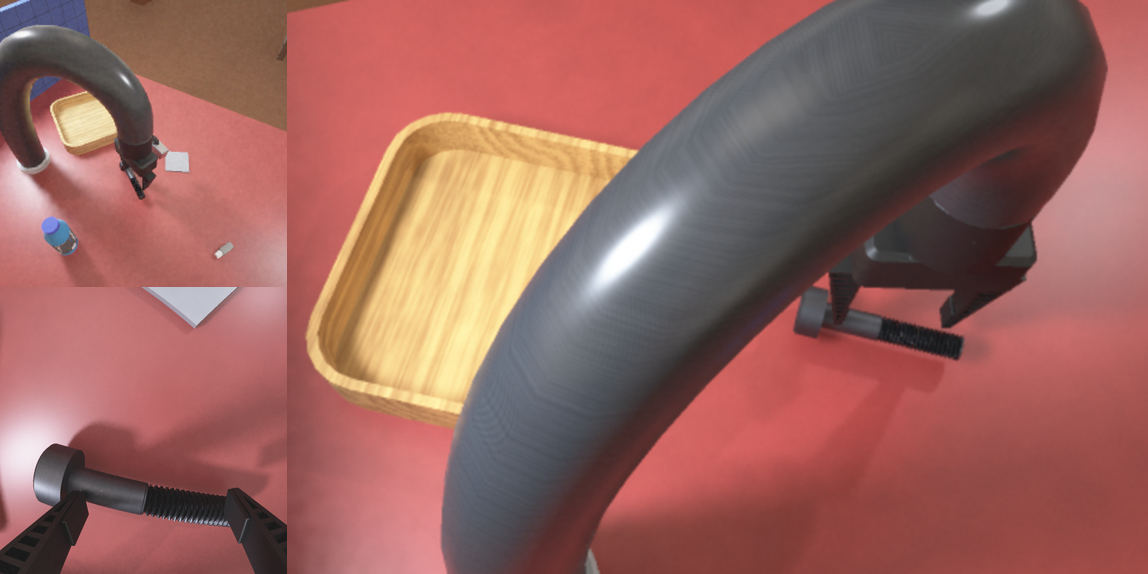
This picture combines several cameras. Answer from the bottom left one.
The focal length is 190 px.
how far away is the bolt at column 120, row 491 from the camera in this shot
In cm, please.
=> 9.5 centimetres.
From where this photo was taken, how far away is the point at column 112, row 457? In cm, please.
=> It's 11.9 centimetres away.
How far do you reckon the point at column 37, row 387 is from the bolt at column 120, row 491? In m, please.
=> Looks like 0.086 metres.
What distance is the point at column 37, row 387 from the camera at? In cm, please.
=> Looks like 11.2 centimetres.
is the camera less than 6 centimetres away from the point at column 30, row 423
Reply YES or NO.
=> NO
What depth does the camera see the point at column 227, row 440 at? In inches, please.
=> 4.4 inches.
